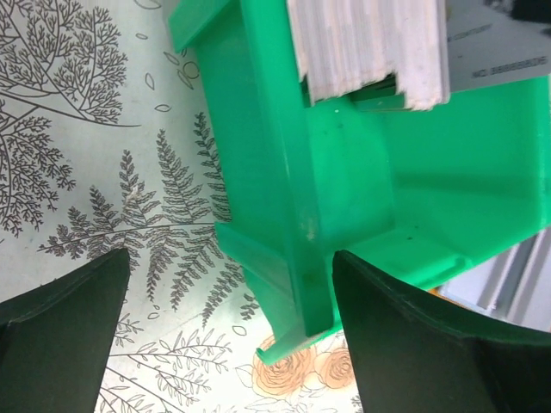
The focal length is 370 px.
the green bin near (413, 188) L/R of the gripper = right
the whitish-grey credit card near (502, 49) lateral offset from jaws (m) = right by 0.098
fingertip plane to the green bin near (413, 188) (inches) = 2.1
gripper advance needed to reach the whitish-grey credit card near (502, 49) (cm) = 4.8
